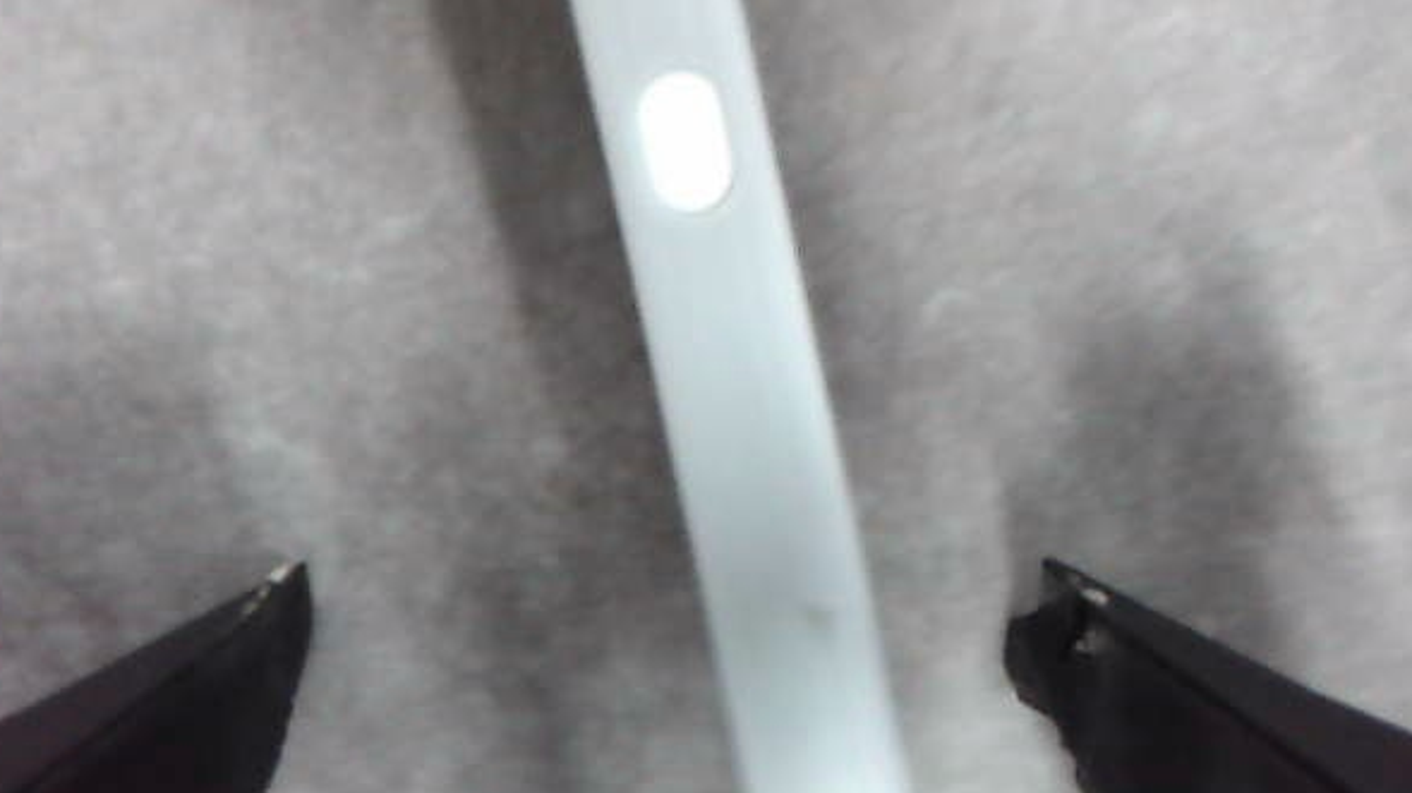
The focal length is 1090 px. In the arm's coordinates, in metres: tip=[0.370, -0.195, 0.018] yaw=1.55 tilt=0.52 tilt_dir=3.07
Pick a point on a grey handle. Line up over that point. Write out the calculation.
Grey handle: at (725, 408)
Spot straight below the gripper: (671, 600)
Offset right in the picture ≈ 0.006 m
Offset up in the picture ≈ 0.022 m
Picture right, in the arm's axes = (cos(yaw), sin(yaw)) = (cos(1.55), sin(1.55)) = (0.021, 1.000)
Picture up, in the arm's axes = (-sin(yaw), cos(yaw)) = (-1.000, 0.021)
Move = offset right × picture right + offset up × picture up = 0.006 × (0.021, 1.000) + 0.022 × (-1.000, 0.021) = (-0.022, 0.006) m
Goal = tip + move = (0.370, -0.195) + (-0.022, 0.006) = (0.348, -0.189) m
Length of the move = √((-0.022)² + 0.006²) = 0.023 m
Lined up before moving (within 0.02 m)? 0.023 ≥ 0.02, so no
